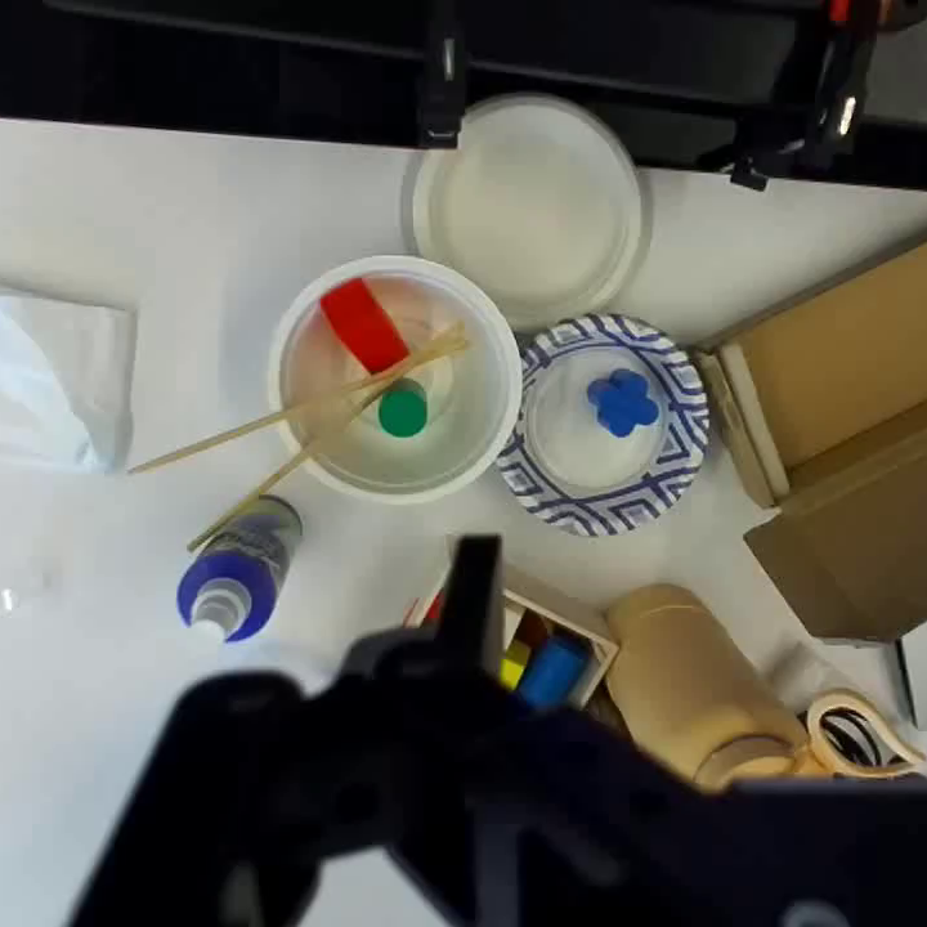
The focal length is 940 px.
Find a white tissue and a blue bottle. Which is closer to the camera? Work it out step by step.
White tissue: pixel (16, 358), depth ≈ 57.7 cm
Blue bottle: pixel (238, 571), depth ≈ 49.7 cm
Compare the depths: 49.7 < 57.7
Closer to the camera: blue bottle
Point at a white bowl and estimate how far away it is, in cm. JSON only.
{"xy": [388, 468], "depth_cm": 62.6}
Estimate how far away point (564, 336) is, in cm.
63.0
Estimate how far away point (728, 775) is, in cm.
48.9
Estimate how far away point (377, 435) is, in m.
0.64
